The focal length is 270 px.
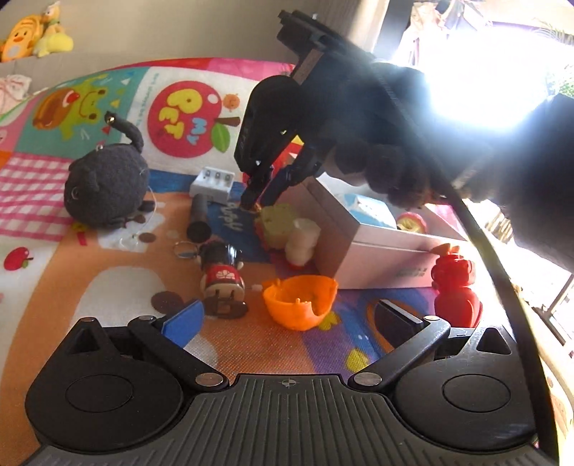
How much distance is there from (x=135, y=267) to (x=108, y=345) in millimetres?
133

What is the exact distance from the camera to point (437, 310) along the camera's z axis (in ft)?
0.74

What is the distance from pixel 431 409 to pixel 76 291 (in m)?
0.20

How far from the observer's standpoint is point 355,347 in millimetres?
186

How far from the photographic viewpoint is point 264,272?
23.2 cm

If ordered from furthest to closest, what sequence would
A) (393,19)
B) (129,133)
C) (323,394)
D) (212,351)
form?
(393,19) → (129,133) → (212,351) → (323,394)

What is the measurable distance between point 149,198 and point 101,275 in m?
0.14

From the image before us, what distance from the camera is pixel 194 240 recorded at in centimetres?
23.4

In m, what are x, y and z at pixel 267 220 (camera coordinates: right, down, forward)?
(-0.019, -0.016, 0.264)

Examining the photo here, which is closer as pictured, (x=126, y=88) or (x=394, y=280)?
(x=394, y=280)

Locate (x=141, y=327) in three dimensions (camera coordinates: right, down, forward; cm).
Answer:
(-5.4, 3.3, 8.5)

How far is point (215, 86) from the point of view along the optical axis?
376 millimetres

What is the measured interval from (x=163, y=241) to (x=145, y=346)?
0.17 m

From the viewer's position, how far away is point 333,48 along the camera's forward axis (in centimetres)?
14.9

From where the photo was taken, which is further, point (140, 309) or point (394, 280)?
point (394, 280)

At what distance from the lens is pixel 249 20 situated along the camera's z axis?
93.1 cm

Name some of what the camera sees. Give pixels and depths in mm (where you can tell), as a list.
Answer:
- yellow plush keychain [278,226]: 258 mm
- bright patchwork play mat [108,286]: 158 mm
- doll figurine [222,276]: 170 mm
- black cylinder [198,218]: 233 mm
- orange shell [300,301]

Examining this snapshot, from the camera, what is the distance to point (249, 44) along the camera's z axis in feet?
3.29
